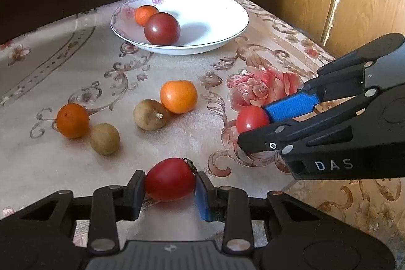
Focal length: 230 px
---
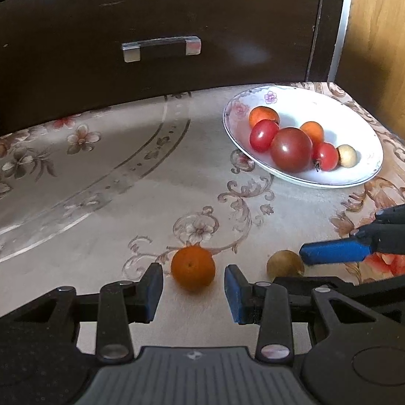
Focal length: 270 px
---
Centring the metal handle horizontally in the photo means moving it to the right.
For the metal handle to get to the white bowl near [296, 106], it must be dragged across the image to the right.
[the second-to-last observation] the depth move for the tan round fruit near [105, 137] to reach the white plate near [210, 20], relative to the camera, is farther
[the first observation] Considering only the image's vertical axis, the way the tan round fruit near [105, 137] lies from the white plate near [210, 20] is down.
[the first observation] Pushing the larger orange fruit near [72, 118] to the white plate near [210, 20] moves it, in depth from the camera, farther
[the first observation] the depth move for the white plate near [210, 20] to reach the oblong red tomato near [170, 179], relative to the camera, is closer
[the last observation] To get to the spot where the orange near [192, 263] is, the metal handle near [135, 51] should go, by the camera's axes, 0.06 meters right, 0.21 meters down and 0.09 meters back.
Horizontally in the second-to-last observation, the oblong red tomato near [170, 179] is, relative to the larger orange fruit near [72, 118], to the right.
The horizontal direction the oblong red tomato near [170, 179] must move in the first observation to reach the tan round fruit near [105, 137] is left.
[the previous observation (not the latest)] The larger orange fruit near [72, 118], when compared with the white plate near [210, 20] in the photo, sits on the left.
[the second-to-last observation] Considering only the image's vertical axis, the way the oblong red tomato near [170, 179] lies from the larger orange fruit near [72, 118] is down.
